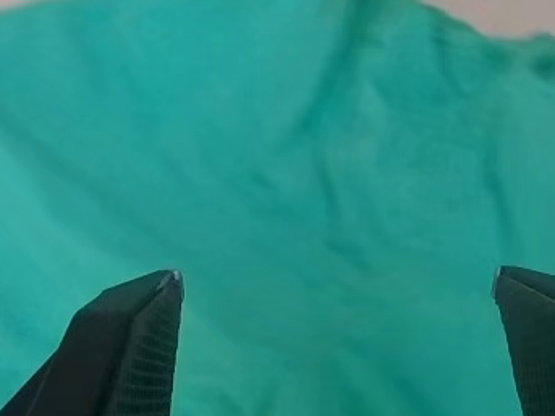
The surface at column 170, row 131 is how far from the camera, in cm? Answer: 26.5cm
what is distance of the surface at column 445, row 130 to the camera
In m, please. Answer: 0.251m
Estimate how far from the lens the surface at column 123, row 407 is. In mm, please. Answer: 71mm
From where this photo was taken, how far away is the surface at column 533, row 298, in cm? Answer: 9.0cm
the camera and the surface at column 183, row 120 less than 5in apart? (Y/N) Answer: N
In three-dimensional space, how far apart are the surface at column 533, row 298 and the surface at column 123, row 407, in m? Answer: 0.058m
